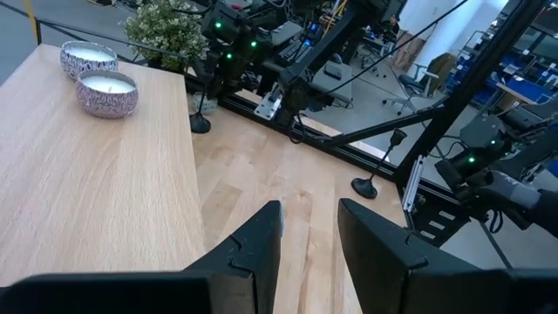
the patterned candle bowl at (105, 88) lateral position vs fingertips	Left 21.0cm.
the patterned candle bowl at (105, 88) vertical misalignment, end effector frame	Up 2.3cm.
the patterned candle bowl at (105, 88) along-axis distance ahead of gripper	22.9cm.
